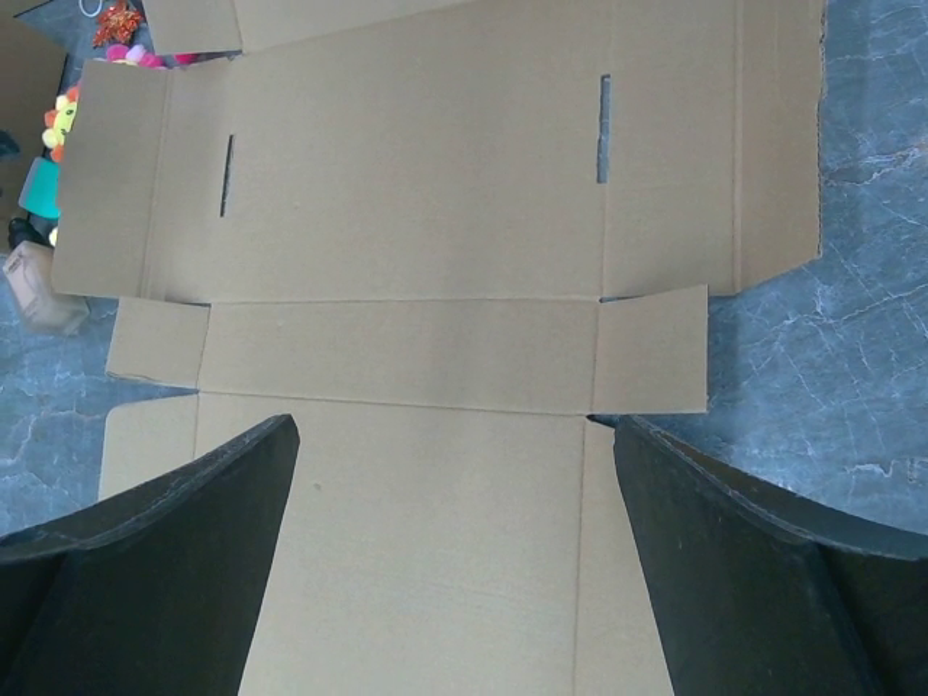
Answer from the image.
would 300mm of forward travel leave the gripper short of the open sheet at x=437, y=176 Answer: no
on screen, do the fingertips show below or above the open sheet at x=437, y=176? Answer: below
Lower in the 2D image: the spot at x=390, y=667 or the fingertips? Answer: the spot at x=390, y=667
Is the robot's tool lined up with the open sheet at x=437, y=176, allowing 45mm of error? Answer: no
